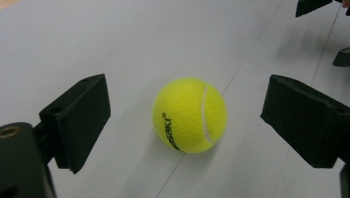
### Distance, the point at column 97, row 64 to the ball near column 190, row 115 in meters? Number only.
0.143

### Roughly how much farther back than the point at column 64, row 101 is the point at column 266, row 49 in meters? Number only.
0.197

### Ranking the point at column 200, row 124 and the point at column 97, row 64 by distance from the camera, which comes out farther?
point at column 97, row 64

